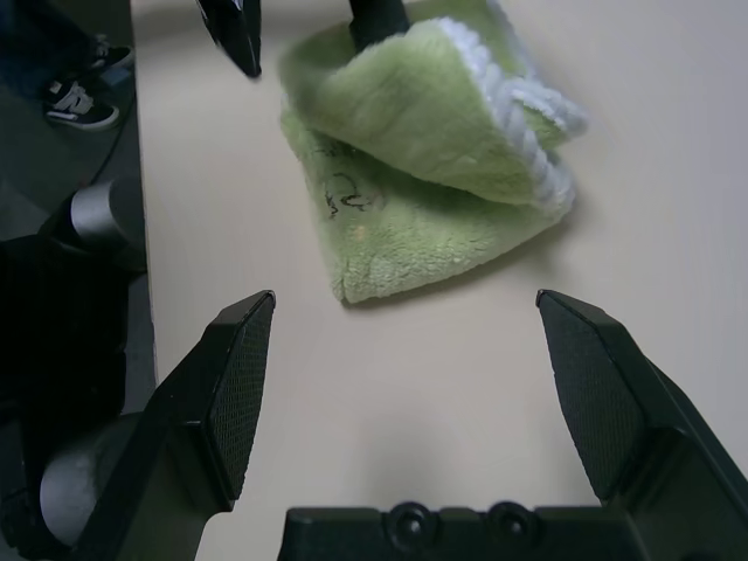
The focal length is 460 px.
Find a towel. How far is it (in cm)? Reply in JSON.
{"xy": [429, 174], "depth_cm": 19.6}
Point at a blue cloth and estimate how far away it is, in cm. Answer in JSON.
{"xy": [42, 46], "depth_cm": 105.9}
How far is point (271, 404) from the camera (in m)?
0.221
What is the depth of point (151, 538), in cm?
7.0
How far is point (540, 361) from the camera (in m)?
0.209
